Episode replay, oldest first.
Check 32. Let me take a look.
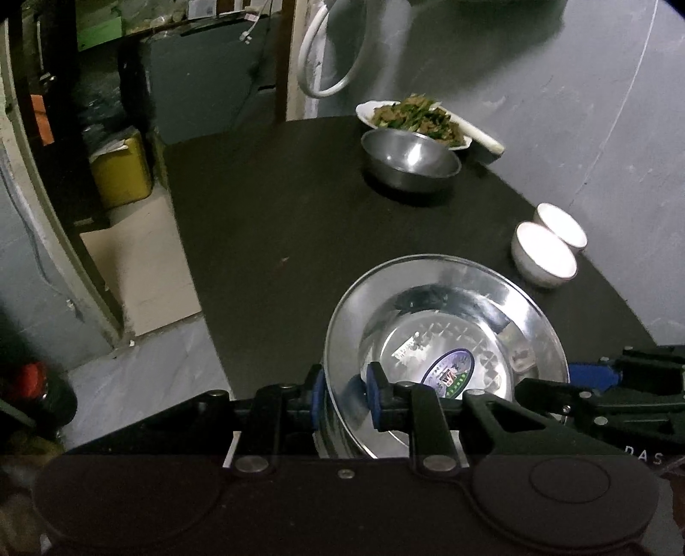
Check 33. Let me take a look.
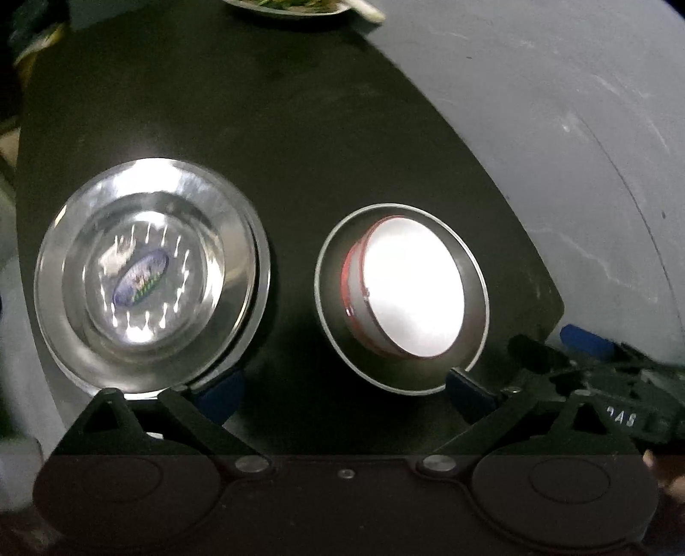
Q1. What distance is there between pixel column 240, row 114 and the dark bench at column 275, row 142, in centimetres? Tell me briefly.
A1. Roughly 5.0 centimetres in a straight line.

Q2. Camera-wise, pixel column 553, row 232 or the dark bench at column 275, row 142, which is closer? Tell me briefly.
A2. Going with the dark bench at column 275, row 142.

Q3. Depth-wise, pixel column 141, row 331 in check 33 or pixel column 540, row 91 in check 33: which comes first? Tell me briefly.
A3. Pixel column 141, row 331 in check 33 sits closer.

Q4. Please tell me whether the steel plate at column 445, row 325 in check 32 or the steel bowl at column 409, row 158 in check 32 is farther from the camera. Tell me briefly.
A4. The steel bowl is the more distant one.

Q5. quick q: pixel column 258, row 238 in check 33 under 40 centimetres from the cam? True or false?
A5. True

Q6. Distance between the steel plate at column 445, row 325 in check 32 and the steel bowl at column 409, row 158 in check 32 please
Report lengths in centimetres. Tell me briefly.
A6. Straight line: 28.9 centimetres.

